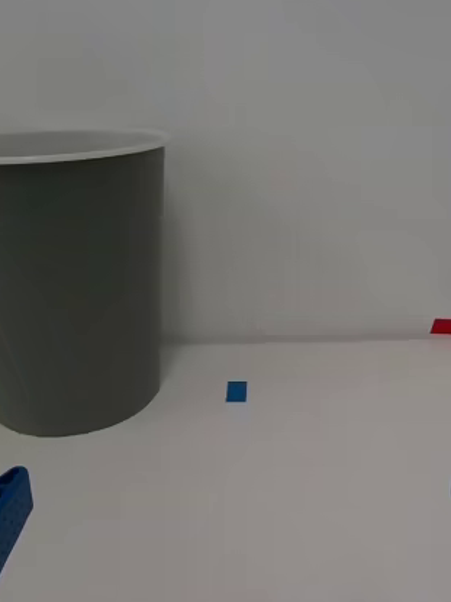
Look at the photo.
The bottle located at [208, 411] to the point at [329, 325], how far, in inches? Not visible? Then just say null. null
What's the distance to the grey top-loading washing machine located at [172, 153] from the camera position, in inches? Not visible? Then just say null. null
